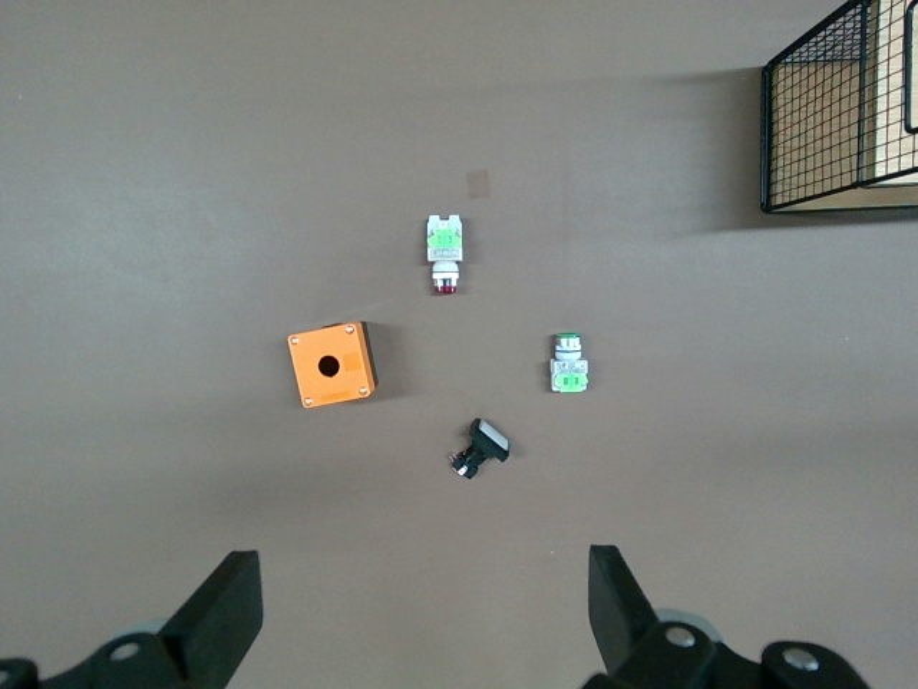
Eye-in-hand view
Operator: Which way and how far, on each of its three axes, should the hand travel to reach the orange box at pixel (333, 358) in centimetres? A rough figure will do.
Robot: 12 centimeters left, 2 centimeters up and 41 centimeters forward, relative to the hand.
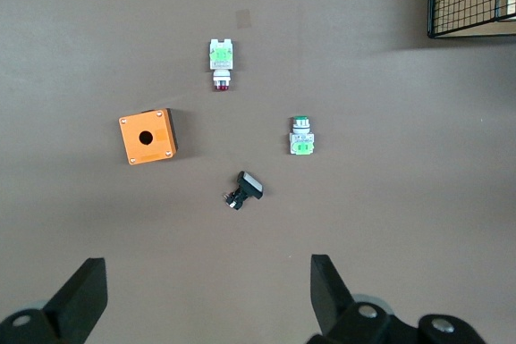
Operator: Which way and how far, on each of its three axes, should the hand travel to reach the orange box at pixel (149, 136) in centimetres? A rough figure will do.
Robot: 12 centimeters left, 2 centimeters up and 39 centimeters forward, relative to the hand.
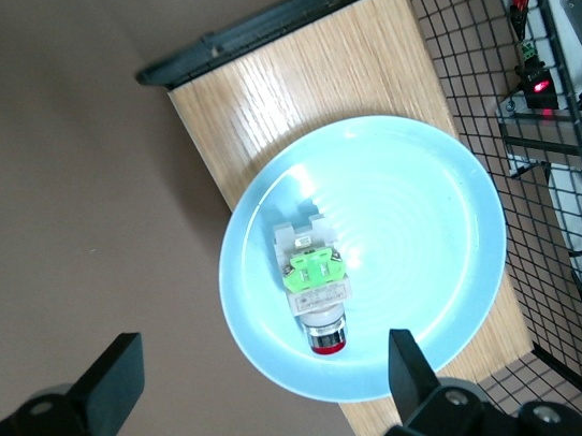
Operator: Which way and how far, on each of its three axes, should the hand travel to reach the plate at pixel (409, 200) in centimetres? A rough figure will do.
Robot: 9 centimeters right, 4 centimeters up and 11 centimeters forward, relative to the hand.
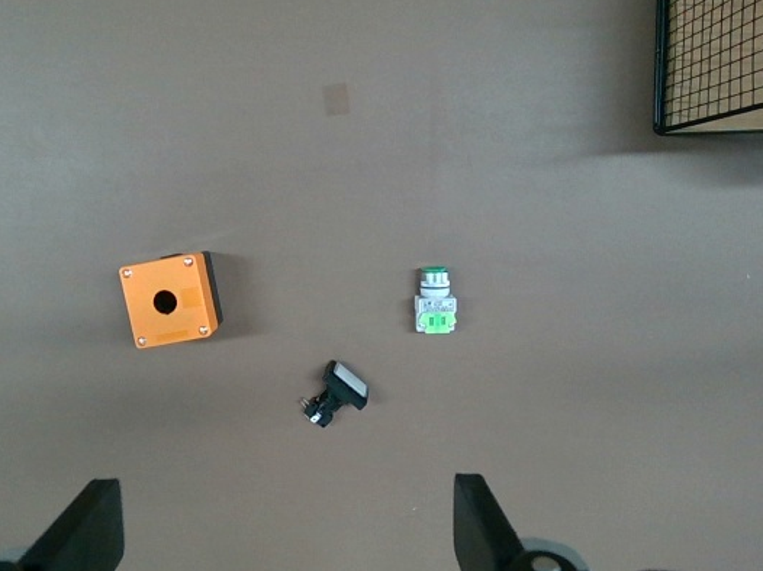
Operator: Which way and how far, on each of its three axes, should the hand travel to reach the orange box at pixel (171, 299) in centimetres? A rough figure will do.
Robot: 13 centimeters left, 1 centimeter up and 35 centimeters forward, relative to the hand.
